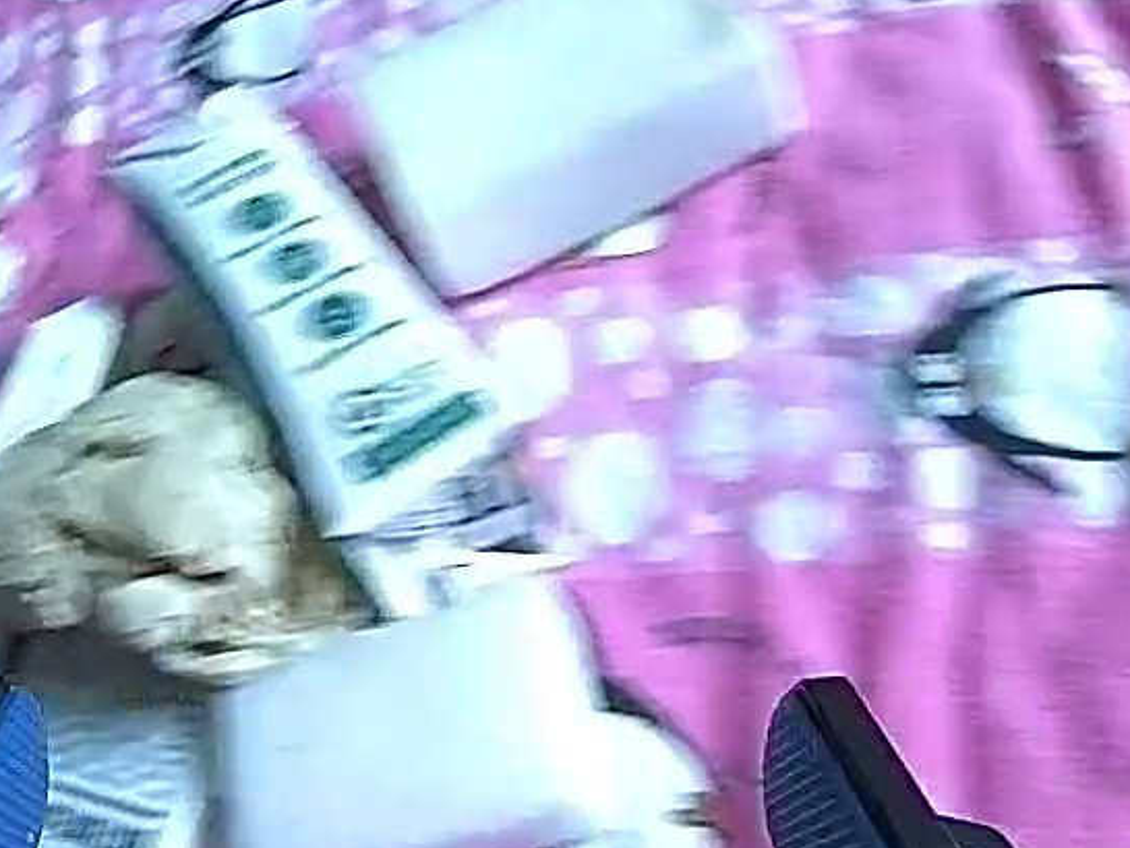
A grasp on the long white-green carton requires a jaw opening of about 3.6 centimeters.
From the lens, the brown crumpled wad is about 20.0 centimeters away.
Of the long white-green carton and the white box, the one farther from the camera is the long white-green carton.
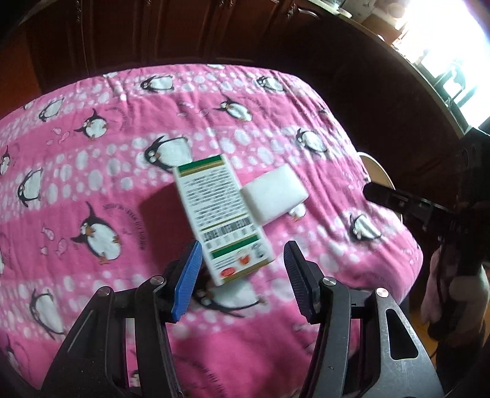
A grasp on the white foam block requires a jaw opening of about 4.0 centimeters.
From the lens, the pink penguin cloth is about 14.6 centimeters away.
